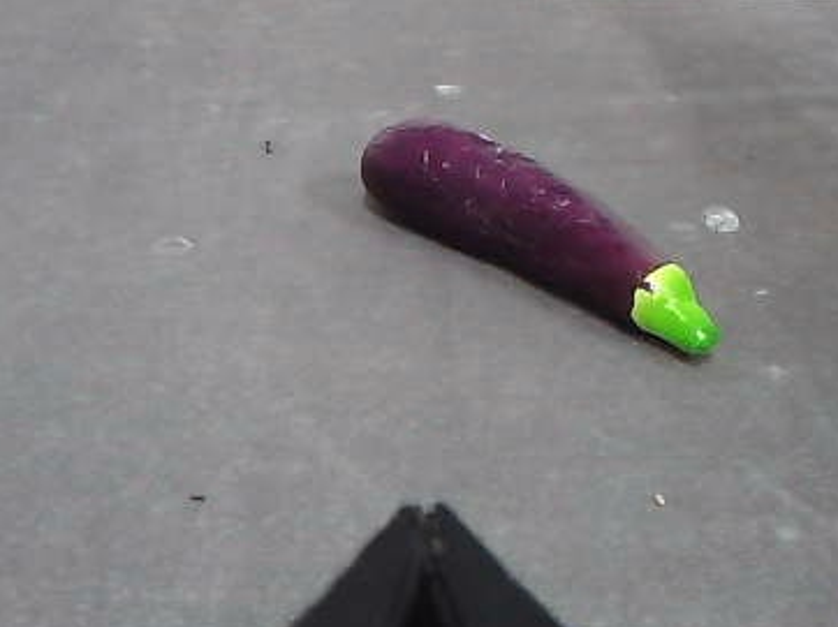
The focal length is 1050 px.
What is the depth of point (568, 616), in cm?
26.8
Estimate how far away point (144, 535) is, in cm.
28.6
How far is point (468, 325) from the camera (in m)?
0.38
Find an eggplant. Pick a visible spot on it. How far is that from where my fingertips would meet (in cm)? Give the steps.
Where the fingertips would meet: at (430, 579), depth ~ 12.3 cm
Eggplant: at (454, 186), depth ~ 40.6 cm
Ahead = object depth - fingertip depth = 40.6 - 12.3 = 28.3 cm
Right of the fingertips ~ 1.2 cm
Down from the fingertips ~ -8.4 cm
Straight-line distance = sqrt(ahead**2 + right**2 + down**2) = sqrt(28.3**2 + 1.2**2 + (-8.4)**2) = 29.5 cm
